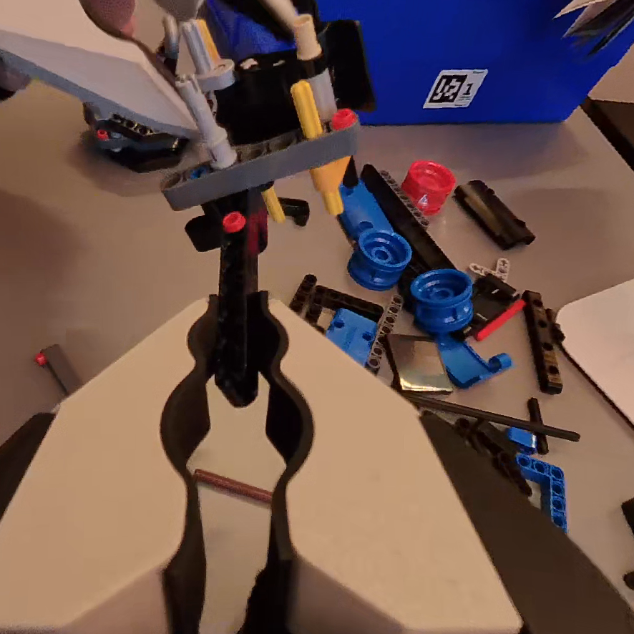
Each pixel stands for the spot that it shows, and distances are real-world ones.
(1) Kindly provide the distance between the spot at pixel (189,378) and the spot at pixel (461,582).
Solution: 2.1 in
(2) How far is the spot at pixel (189,378) from me, looking through this camera?
Solution: 3.9 in
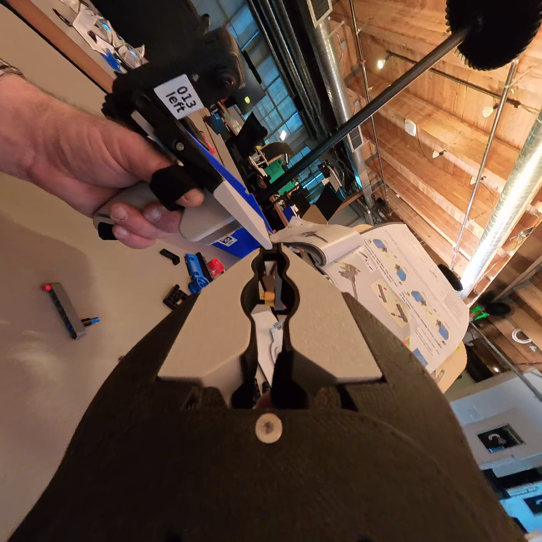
(3) Kindly provide the distance between the spot at pixel (399,302) and the spot at pixel (440,159).
Solution: 207.6 in
(4) How far is the spot at pixel (141,13) from me, looking through this camera?
Solution: 29.3 in
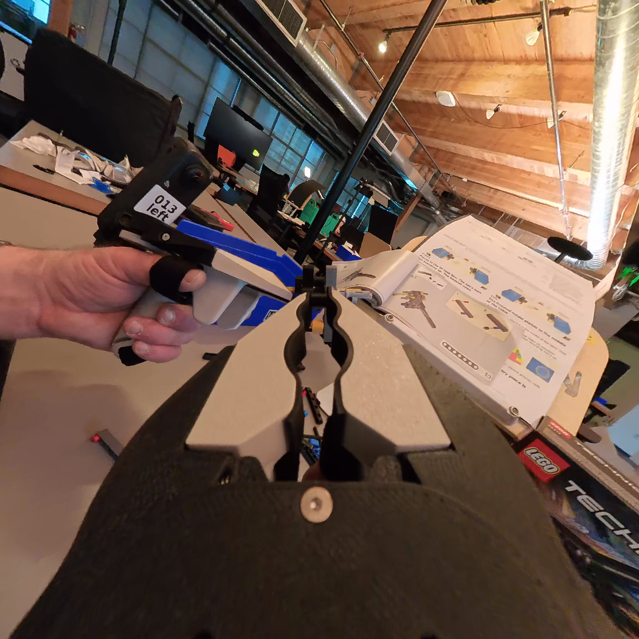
(5) Kindly provide the distance between the spot at pixel (574,77) and the spot at pixel (327,398).
Solution: 167.1 in
(6) How far is the spot at pixel (283,208) from me, looking through this camera?
Solution: 135.8 in
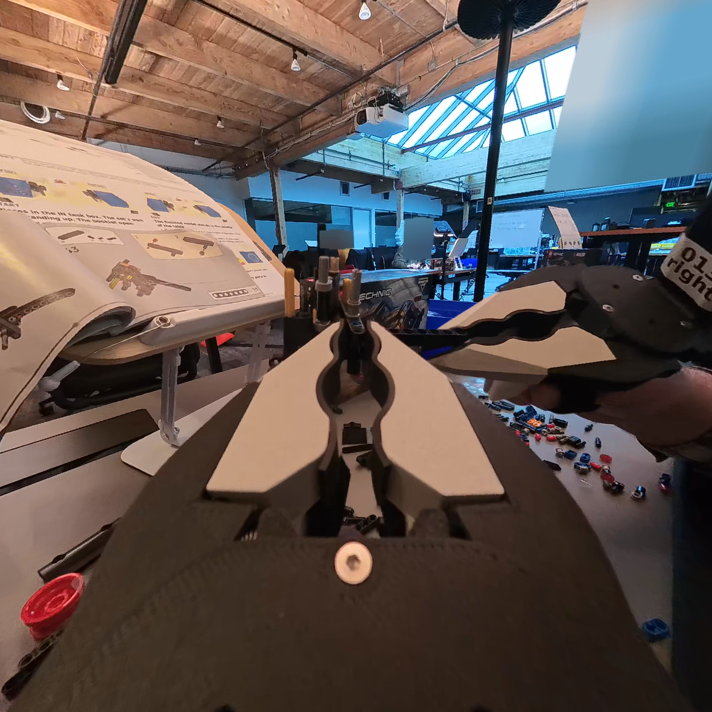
(7) Kindly provide the distance between the spot at pixel (613,246) and the spot at pixel (672,639).
Solution: 120.1 in
(8) How far is the spot at pixel (616,560) from me, looking through this camera?
Solution: 9.2 in
